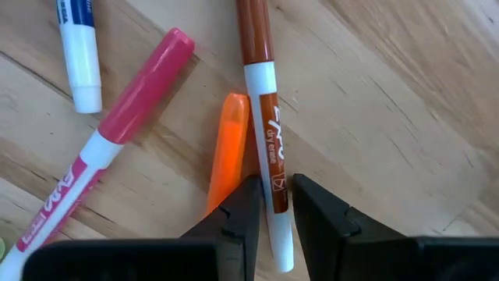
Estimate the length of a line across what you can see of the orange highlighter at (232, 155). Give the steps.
Actual span ≈ 1.1 cm
Edges: (214, 152), (243, 157)
Span in pixels = √((243 − 214)² + (157 − 152)²) = 29 px
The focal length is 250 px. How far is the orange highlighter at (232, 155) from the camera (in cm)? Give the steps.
Distance = focal length × actual span ÷ span in pixels = 250 × 1.1 ÷ 29 = 9.5 cm
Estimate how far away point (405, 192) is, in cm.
11.5
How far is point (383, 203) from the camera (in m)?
0.116
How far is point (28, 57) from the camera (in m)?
0.091
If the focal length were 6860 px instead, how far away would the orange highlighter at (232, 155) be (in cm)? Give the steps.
Distance = focal length × actual span ÷ span in pixels = 6860 × 1.1 ÷ 29 = 260.2 cm
